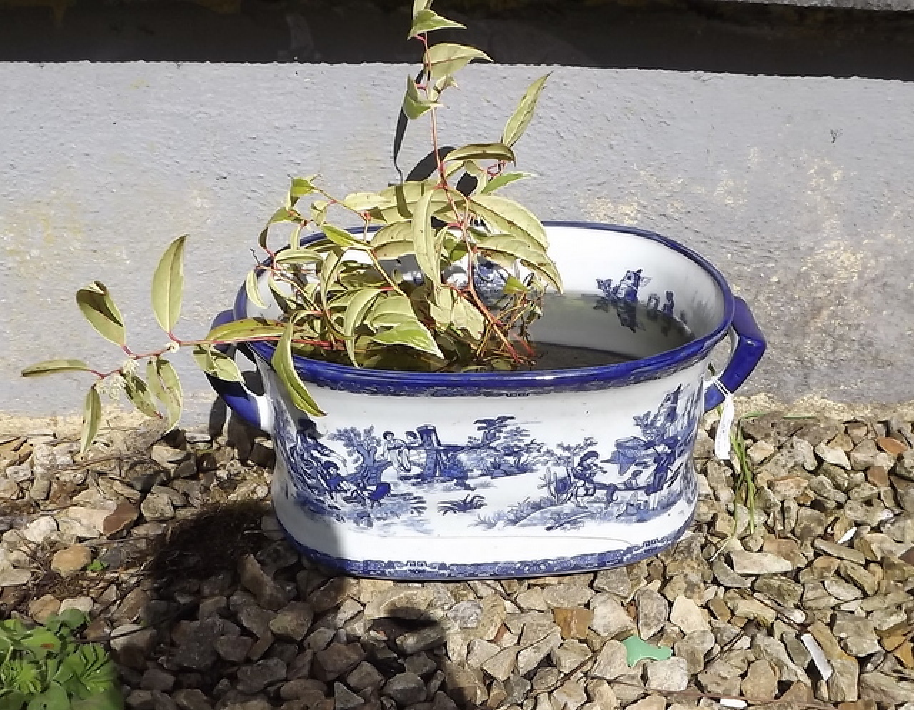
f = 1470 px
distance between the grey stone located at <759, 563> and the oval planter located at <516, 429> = 28.0 centimetres.
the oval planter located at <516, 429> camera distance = 112.3 centimetres.
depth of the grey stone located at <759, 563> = 125.7 centimetres.
